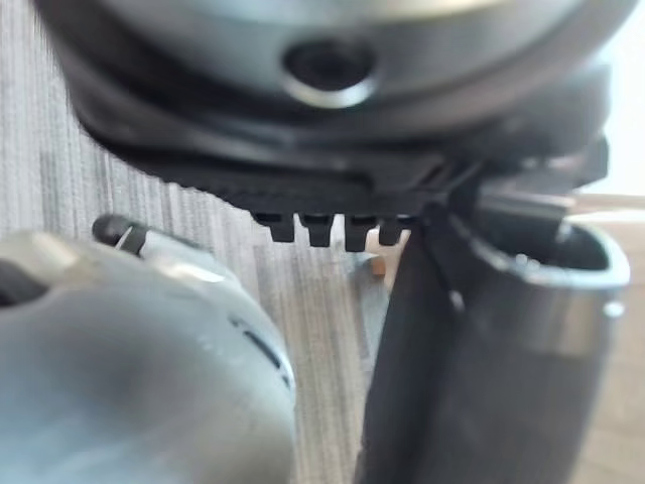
**Question:** Find the depth of the point at (x=236, y=71). Answer in cm. Digits only.
**Answer:** 4.2

**Question:** Under 20 cm from the camera, the point at (x=215, y=441)?
**Answer:** Yes.

**Question:** What's the depth to the point at (x=314, y=329), in cm? Digits only.
**Answer:** 60.2

